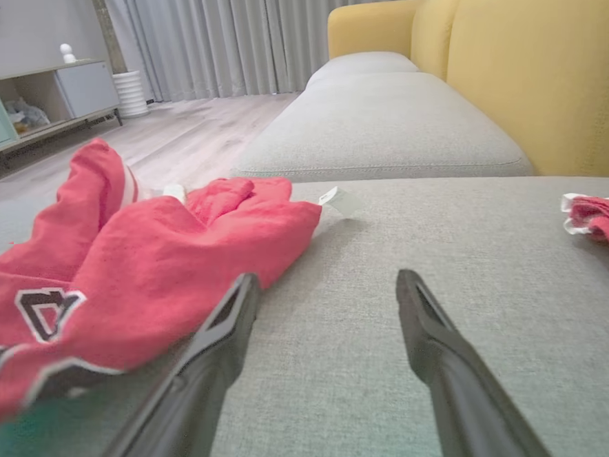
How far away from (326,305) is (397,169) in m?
0.401

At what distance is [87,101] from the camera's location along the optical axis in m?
2.526

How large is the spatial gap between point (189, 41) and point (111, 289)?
3.943 m

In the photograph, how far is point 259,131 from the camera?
225.3 centimetres

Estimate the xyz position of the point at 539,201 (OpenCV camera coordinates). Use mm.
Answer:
(230, -27, 320)

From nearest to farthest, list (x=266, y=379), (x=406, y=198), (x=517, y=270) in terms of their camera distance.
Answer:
(x=266, y=379)
(x=517, y=270)
(x=406, y=198)

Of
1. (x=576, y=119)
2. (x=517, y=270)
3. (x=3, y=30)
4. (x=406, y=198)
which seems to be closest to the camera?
(x=517, y=270)

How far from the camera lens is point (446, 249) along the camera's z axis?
10.01 inches

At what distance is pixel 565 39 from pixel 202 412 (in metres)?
0.705

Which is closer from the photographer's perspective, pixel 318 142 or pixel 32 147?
pixel 318 142

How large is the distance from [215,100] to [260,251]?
3.686m

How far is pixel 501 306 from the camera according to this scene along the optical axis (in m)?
0.200

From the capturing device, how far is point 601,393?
0.483 ft

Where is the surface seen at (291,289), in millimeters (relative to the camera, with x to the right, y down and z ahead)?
(-9, 42, 232)

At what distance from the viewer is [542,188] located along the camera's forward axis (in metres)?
0.354

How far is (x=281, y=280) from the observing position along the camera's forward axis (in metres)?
0.242

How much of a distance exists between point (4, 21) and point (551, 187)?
3.160m

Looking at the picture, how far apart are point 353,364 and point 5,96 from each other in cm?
295.7

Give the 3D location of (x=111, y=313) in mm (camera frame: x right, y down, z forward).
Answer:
(-95, 42, 168)

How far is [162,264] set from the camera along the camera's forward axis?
0.189m

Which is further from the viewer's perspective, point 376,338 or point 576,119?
point 576,119

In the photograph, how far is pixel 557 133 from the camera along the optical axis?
0.529m

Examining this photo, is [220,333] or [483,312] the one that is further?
[483,312]
